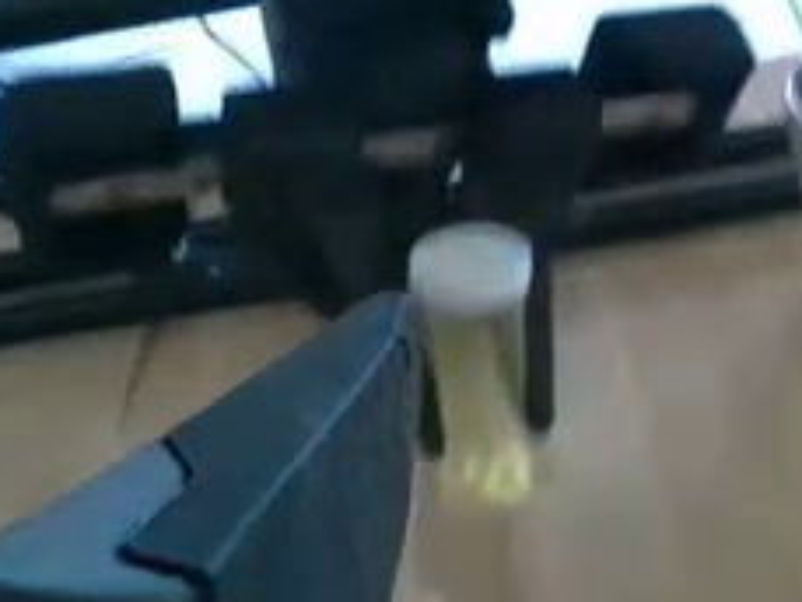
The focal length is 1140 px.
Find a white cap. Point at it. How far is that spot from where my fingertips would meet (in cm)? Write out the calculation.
Where the fingertips would meet: at (681, 336), depth ≈ 10.9 cm
White cap: at (464, 264), depth ≈ 27.2 cm
Forward = object depth − fingertip depth = 27.2 − 10.9 = 16.3 cm
Right of the fingertips ≈ -3.6 cm
Down from the fingertips ≈ 1.0 cm
Distance = √(forward² + right² + down²) = √(16.3² + (-3.6)² + 1.0²) = 16.7 cm
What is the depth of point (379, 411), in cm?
8.6
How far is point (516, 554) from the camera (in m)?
0.517
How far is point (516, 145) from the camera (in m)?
0.290
